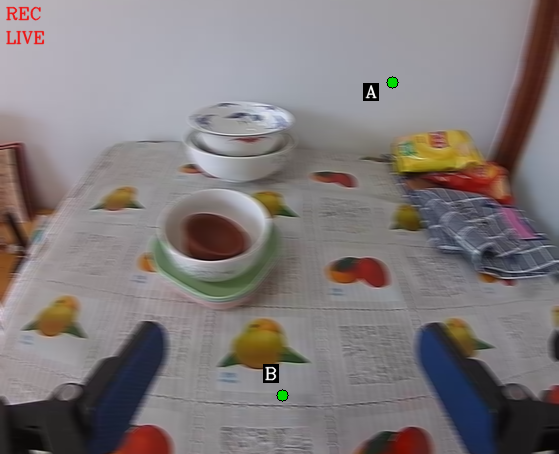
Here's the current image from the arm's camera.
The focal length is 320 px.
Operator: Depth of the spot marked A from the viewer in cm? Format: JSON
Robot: {"answer_cm": 62}
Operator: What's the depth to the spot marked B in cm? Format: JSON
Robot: {"answer_cm": 28}
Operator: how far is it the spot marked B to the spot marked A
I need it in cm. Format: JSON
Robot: {"answer_cm": 64}
